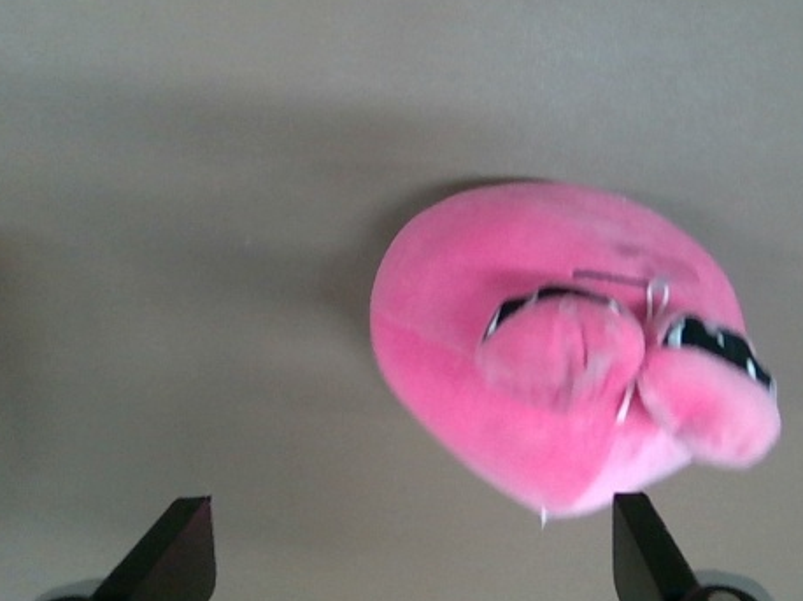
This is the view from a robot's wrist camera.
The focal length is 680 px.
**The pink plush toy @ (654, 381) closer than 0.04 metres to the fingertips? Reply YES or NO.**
NO

